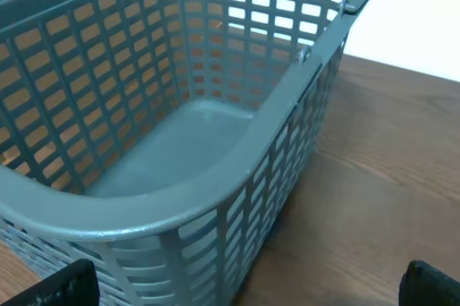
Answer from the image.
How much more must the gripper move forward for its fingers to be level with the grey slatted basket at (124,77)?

41.1 cm.

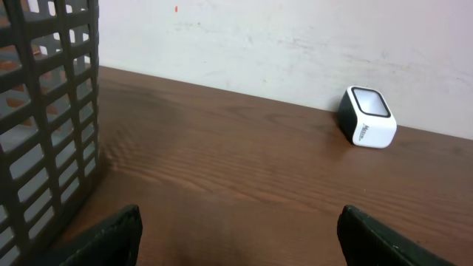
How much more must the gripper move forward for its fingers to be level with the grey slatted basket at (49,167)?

8.3 cm.

